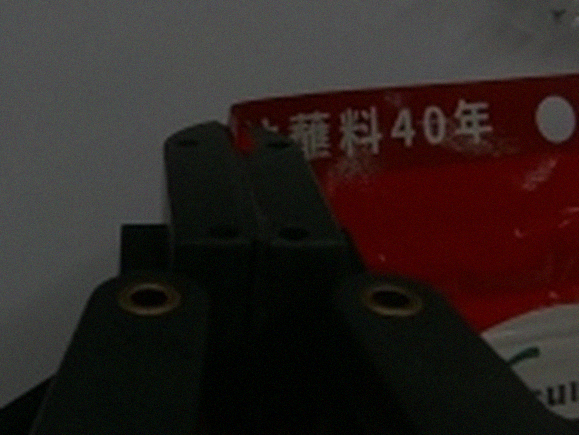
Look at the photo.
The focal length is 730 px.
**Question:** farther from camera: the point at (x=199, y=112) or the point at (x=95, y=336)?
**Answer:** point at (x=199, y=112)

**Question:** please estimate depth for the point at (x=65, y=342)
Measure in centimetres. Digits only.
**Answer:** 17.0

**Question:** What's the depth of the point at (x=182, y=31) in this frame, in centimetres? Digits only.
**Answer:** 23.7

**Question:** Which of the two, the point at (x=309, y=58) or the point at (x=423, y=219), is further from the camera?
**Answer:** point at (x=309, y=58)

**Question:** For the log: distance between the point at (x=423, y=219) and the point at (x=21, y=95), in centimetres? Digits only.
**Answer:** 12.4

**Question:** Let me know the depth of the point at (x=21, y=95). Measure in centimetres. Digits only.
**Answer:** 21.2

